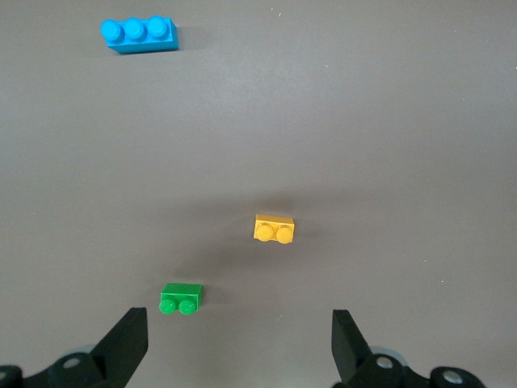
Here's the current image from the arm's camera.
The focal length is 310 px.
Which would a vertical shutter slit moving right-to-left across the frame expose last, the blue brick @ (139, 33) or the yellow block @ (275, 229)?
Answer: the blue brick
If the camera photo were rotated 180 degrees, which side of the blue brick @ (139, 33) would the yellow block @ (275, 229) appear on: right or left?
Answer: left
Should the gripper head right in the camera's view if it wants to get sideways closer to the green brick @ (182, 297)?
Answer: no
